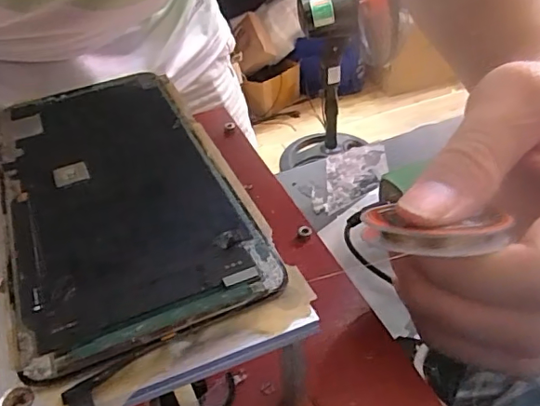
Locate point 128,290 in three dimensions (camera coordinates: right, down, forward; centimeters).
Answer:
(-3.9, 2.4, 14.3)

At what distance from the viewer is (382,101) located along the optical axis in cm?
202.7

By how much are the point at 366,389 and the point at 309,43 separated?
1.778 metres

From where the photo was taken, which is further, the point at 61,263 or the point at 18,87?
the point at 18,87

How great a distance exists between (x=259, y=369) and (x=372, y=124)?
6.344 feet

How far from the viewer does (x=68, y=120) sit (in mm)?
215

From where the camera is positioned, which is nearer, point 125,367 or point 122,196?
point 125,367

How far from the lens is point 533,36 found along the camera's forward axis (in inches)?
10.37

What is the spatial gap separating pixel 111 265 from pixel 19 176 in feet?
0.212

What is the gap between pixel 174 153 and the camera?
0.194m

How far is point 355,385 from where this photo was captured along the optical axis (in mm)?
178

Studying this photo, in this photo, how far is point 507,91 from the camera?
0.606 ft

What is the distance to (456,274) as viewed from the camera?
171 millimetres

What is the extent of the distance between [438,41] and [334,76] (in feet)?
3.814

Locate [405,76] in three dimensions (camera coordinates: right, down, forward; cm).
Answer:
(52.2, -48.5, 201.8)

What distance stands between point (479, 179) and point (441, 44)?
192 millimetres

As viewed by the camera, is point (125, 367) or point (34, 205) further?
point (34, 205)

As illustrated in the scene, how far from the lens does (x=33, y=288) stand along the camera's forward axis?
0.477ft

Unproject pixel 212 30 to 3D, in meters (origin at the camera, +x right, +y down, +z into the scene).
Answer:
(-0.063, -0.189, 0.567)

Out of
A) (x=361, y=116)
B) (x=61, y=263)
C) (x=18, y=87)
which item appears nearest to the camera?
(x=61, y=263)

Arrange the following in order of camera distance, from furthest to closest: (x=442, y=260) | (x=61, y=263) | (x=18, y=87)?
(x=18, y=87)
(x=442, y=260)
(x=61, y=263)

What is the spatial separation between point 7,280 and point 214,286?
2.44 inches

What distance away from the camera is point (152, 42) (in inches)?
20.00
